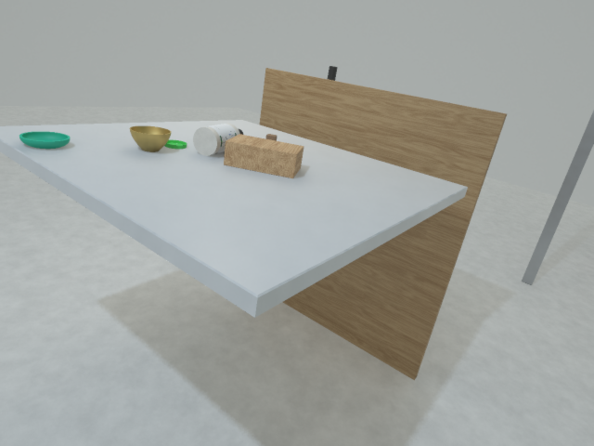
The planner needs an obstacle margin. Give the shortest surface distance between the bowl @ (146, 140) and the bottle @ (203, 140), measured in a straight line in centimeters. 5.0 cm
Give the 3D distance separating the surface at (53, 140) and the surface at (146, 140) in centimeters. 19.1 cm
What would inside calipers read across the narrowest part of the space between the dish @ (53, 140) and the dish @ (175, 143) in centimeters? 19.8 cm
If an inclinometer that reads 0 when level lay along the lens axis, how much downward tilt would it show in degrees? 22°
